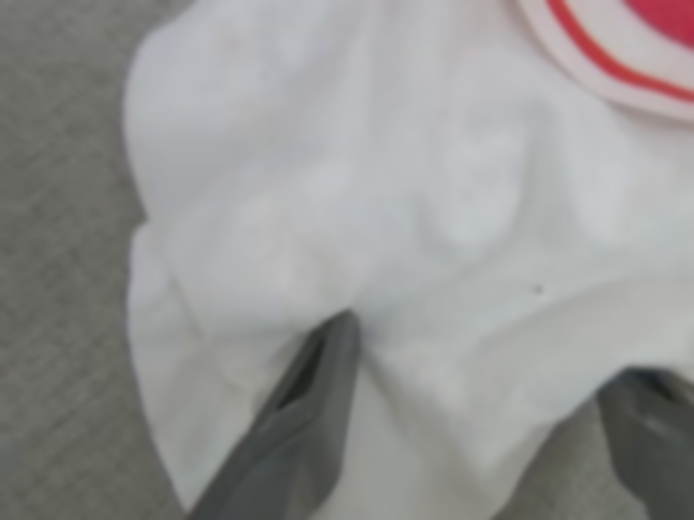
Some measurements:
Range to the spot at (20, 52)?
12 cm.
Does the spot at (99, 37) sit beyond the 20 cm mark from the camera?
No.
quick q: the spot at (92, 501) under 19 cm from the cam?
Yes.
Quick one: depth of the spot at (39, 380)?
12 cm.
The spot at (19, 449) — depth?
11 cm.
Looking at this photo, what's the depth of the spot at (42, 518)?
11 cm.
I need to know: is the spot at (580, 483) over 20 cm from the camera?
No.
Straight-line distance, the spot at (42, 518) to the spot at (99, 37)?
9 cm.
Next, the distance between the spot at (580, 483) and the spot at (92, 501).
8 cm.
